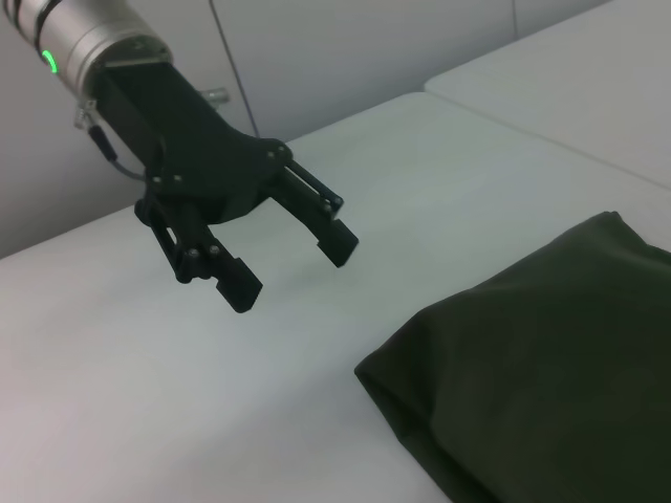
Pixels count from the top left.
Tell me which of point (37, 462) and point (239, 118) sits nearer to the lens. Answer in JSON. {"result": "point (37, 462)"}
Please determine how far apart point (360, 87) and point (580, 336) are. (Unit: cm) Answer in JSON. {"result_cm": 54.6}
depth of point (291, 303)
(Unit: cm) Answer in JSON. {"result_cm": 49.4}
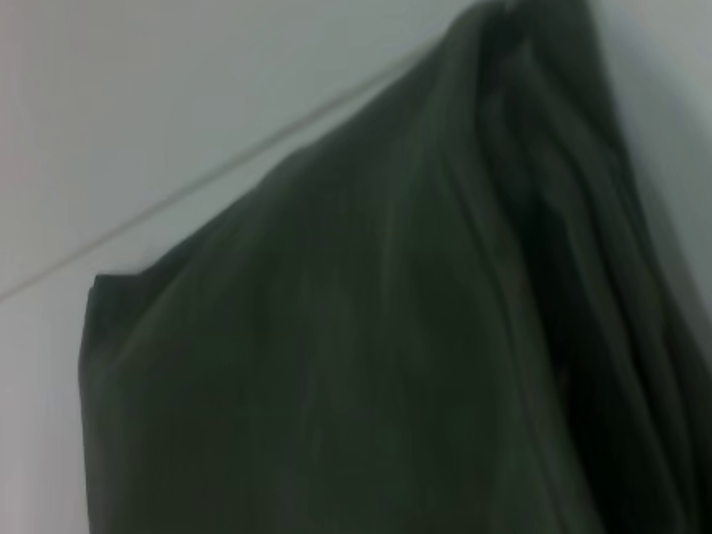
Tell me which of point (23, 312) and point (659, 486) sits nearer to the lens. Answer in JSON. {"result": "point (659, 486)"}
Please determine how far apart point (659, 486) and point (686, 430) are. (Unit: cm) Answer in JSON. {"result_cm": 1.7}
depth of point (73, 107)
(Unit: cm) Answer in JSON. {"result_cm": 54.4}
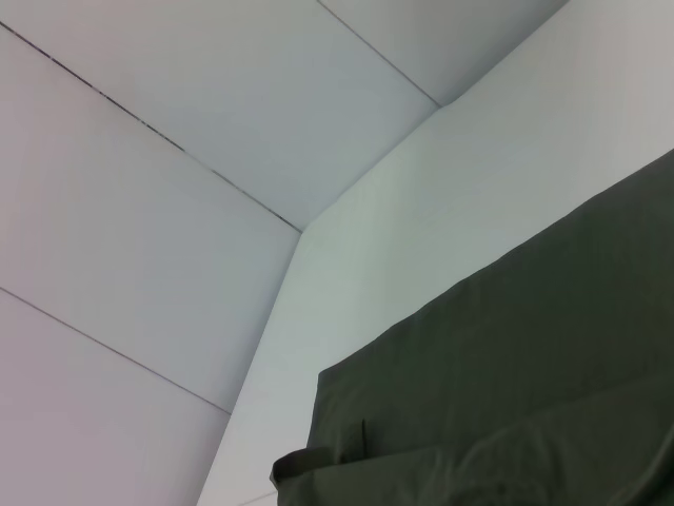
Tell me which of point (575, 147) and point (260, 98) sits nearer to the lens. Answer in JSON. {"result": "point (575, 147)"}
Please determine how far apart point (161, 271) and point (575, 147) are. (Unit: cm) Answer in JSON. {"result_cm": 69.1}
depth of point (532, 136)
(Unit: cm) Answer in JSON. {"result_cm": 68.9}
